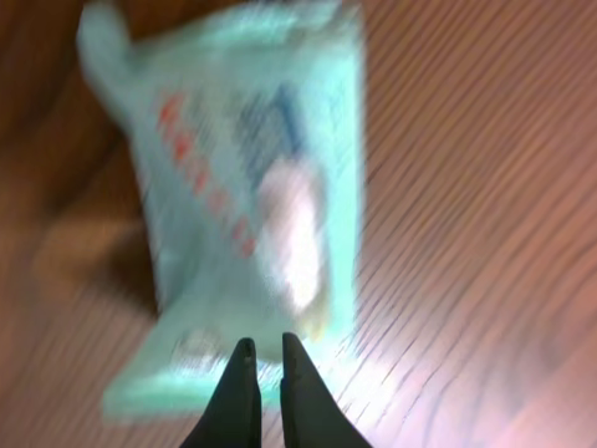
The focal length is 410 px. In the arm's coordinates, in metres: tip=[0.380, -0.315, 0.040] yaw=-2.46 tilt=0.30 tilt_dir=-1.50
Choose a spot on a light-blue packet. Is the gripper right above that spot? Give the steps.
Light-blue packet: at (230, 97)
Going straight down, the gripper lands at: (235, 296)
Gap right in the picture ≈ -0.003 m
Gap up in the picture ≈ 0.065 m
Picture right, in the arm's axes = (cos(yaw), sin(yaw)) = (cos(-2.46), sin(-2.46)) = (-0.777, -0.630)
Picture up, in the arm's axes = (-sin(yaw), cos(yaw)) = (0.630, -0.777)
Move = gap right × picture right + gap up × picture up = -0.003 × (-0.777, -0.630) + 0.065 × (0.630, -0.777) = (0.043, -0.049) m
Goal = tip + move = (0.380, -0.315) + (0.043, -0.049) = (0.423, -0.364) m
Distance to move = √(0.043² + (-0.049)²) = 0.065 m
Lined up (within 0.02 m)? 0.065 ≥ 0.02, so no
